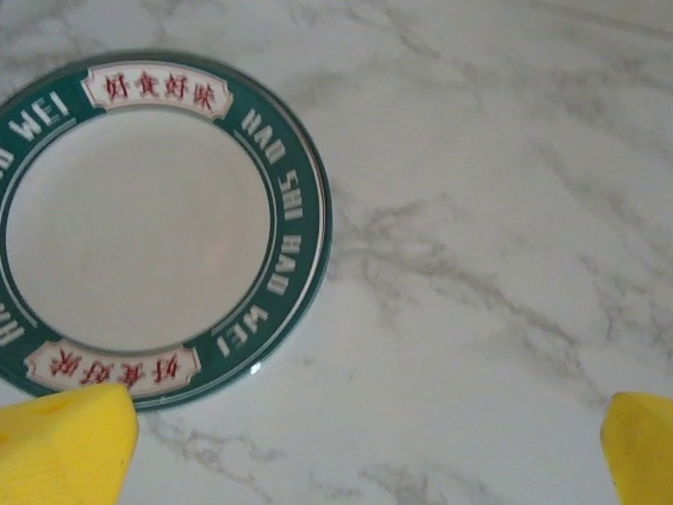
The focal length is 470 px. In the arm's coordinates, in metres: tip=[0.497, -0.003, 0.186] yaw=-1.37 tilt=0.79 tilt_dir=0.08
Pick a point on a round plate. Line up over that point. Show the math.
Round plate: at (141, 229)
Going straight down, the gripper lands at: (334, 401)
Offset right in the image: about -0.107 m
Offset up in the image: about 0.087 m
Image right, in the arm's axes = (cos(yaw), sin(yaw)) = (cos(-1.37), sin(-1.37)) = (0.199, -0.980)
Image up, in the arm's axes = (-sin(yaw), cos(yaw)) = (0.980, 0.199)
Move = offset right * image right + offset up * image up = -0.107 * (0.199, -0.980) + 0.087 * (0.980, 0.199) = (0.064, 0.122) m
Goal = tip + move = (0.497, -0.003) + (0.064, 0.122) = (0.561, 0.119) m
Distance to move = sqrt(0.064^2 + 0.122^2) = 0.138 m
Lined up already (within 0.02 m)? 0.138 >= 0.02, so no
